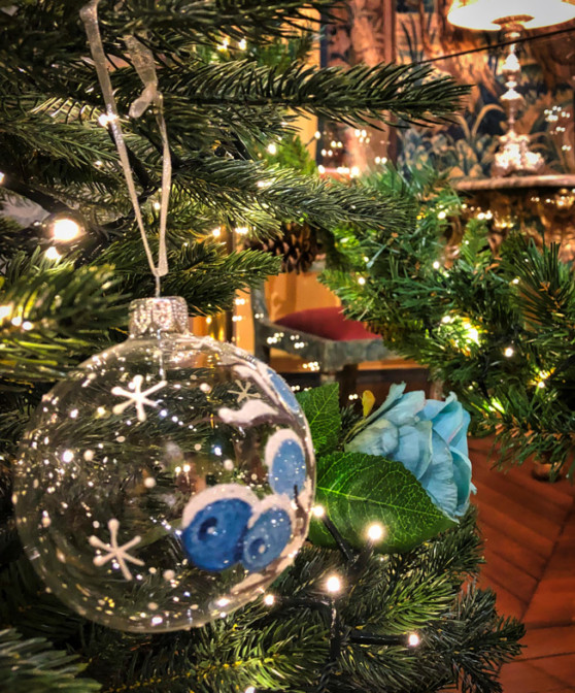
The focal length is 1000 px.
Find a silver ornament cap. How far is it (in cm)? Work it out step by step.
Location: (158, 316)
Endpoints: (130, 319), (187, 312)
Size in pixels = sqrt((187 - 130)^2 + (319 - 312)^2) = 57 px
Physical size: about 1.6 cm
Depth = focal length * physical size / size in pixels = 1000 * 1.6 / 57 = 28.1 cm
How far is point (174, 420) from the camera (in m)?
0.258
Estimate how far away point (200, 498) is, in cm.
25.6
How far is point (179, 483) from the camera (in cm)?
25.7
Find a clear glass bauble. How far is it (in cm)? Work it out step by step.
Location: (163, 477)
Endpoints: (101, 620), (225, 344)
Size in pixels = sqrt((225 - 101)^2 + (620 - 344)^2) = 303 px
Physical size: about 7.8 cm
Depth = focal length * physical size / size in pixels = 1000 * 7.8 / 303 = 25.7 cm
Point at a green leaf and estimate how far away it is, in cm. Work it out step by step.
Location: (374, 502)
Endpoints: (317, 483), (452, 526)
Size in pixels = sqrt((452 - 317)^2 + (526 - 483)^2) = 142 px
Physical size: about 4.9 cm
Depth = focal length * physical size / size in pixels = 1000 * 4.9 / 142 = 34.5 cm
